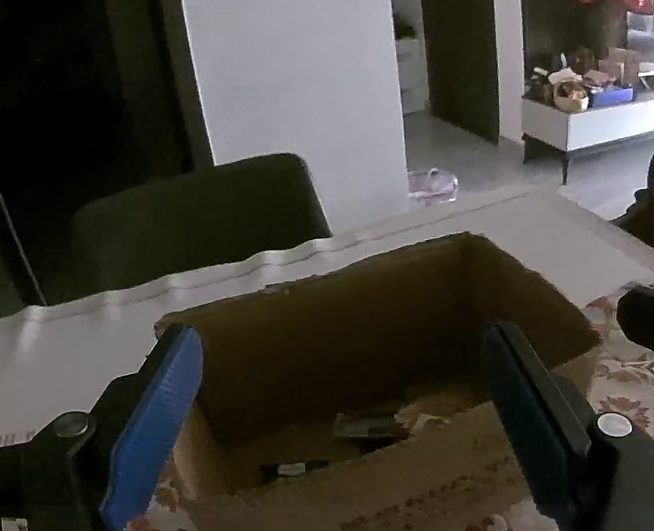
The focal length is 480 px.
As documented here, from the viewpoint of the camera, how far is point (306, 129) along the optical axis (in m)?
1.383

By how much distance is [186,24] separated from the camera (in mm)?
1127

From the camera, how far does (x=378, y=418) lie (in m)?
0.376

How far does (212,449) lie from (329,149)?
1217 mm

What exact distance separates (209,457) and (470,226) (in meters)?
0.473

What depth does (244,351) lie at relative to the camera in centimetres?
33.1

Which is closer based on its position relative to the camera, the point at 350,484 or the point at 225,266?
the point at 350,484

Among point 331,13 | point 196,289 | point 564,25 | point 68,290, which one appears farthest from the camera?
point 564,25

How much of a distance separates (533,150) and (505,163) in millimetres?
188

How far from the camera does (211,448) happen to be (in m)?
0.328

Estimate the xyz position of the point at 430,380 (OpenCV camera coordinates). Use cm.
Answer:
(8.9, 10.2, 40.7)

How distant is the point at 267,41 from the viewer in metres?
1.219

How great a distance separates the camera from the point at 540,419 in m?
0.081

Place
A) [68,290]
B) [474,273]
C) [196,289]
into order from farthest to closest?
[68,290] → [196,289] → [474,273]

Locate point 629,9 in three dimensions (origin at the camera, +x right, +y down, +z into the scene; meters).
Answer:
(1.647, -1.336, 1.956)

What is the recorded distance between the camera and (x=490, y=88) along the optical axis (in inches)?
106.91

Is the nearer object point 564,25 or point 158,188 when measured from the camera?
point 158,188

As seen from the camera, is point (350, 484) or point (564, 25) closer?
point (350, 484)

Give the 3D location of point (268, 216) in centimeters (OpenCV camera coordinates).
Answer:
(-8.4, -7.0, 68.4)

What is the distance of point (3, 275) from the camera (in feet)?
4.657

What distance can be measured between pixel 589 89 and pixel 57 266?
2485 millimetres

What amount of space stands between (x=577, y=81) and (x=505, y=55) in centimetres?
51.8

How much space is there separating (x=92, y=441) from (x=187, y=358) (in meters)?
0.034
